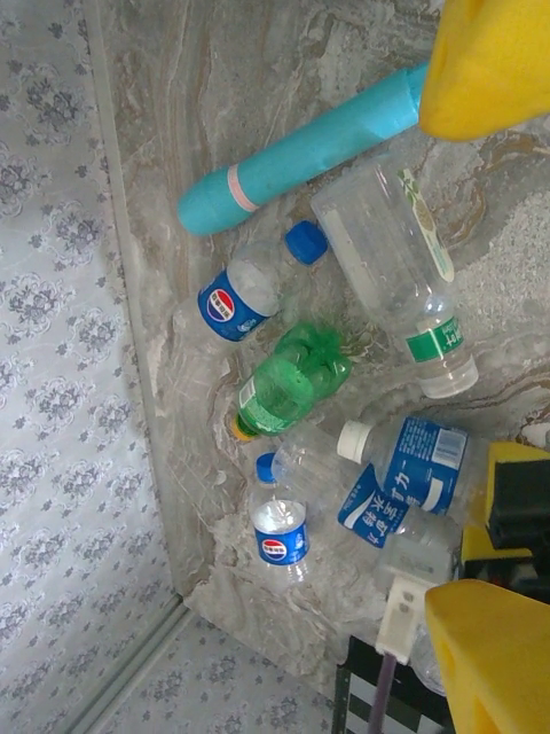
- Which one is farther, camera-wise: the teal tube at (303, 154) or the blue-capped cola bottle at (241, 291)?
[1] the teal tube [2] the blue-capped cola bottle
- 2
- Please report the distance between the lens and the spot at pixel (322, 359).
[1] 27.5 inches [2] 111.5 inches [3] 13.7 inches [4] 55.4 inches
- 3
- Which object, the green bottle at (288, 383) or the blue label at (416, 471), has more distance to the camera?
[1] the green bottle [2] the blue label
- 1
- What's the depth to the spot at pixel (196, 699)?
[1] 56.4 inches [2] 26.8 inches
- 2
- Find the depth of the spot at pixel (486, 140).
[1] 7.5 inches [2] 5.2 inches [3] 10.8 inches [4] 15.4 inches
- 3
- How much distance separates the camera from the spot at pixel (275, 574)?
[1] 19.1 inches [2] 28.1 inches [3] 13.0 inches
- 1
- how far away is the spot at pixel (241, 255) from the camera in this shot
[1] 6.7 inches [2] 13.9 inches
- 2
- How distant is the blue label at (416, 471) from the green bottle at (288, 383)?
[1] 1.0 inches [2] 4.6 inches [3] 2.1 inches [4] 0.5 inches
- 2
